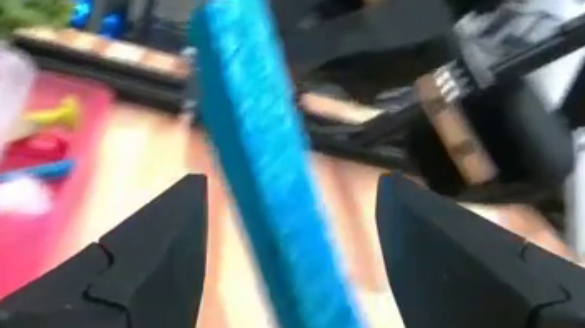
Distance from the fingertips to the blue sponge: 0.9 inches.
